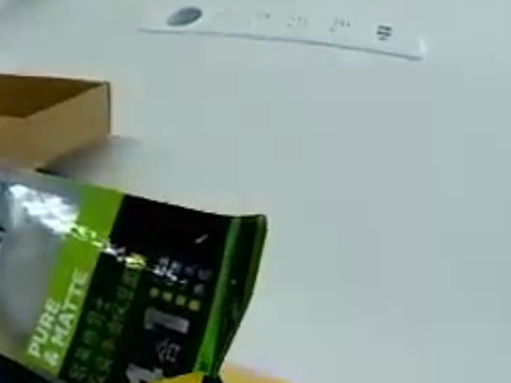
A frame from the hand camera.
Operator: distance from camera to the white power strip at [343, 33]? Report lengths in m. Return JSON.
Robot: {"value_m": 0.363}
